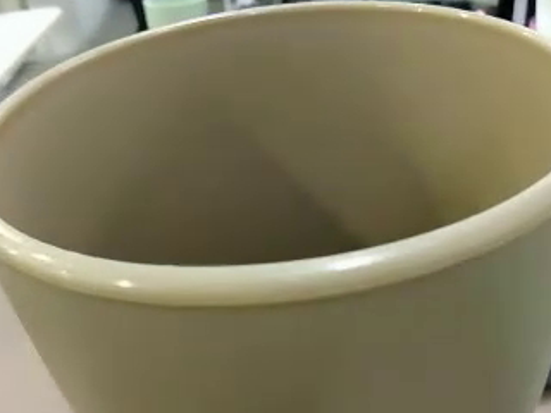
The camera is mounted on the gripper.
The 3D distance between point (x=422, y=262) and point (x=6, y=388) comes to 0.485 metres.
The z-distance from the camera to point (x=390, y=267) is 0.053 metres.
A straight line from point (x=538, y=83) to point (x=221, y=217) would be 0.068 metres long.
The distance between the camera and point (x=6, y=388) comes out to 0.457 metres.
Point (x=538, y=83) sits 0.088 metres from the camera.
The camera depth at point (x=422, y=262) is 0.053 metres.
